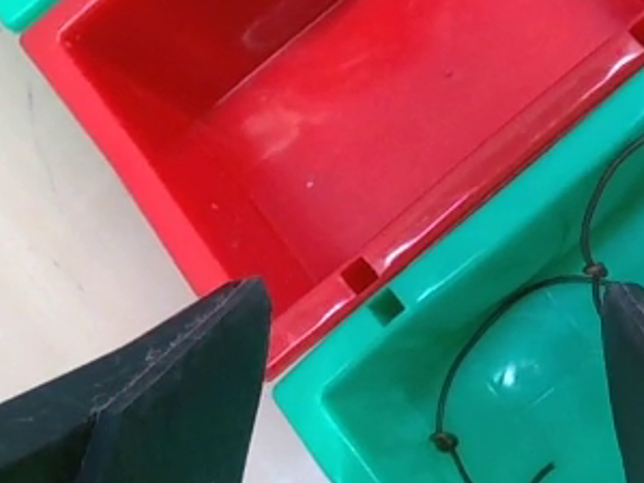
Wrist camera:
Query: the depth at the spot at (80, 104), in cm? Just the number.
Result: 23.0
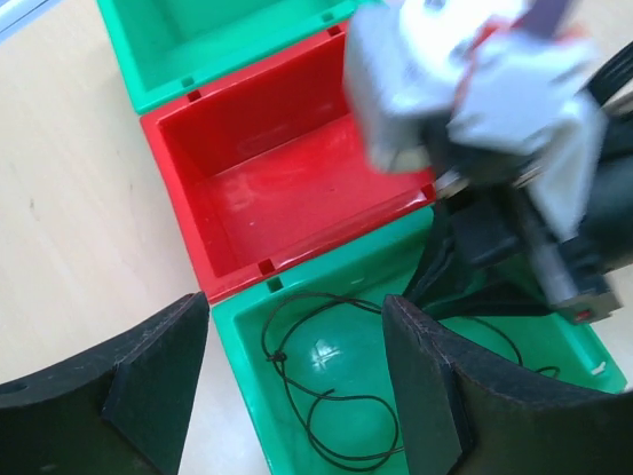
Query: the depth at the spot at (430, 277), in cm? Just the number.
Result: 20.7
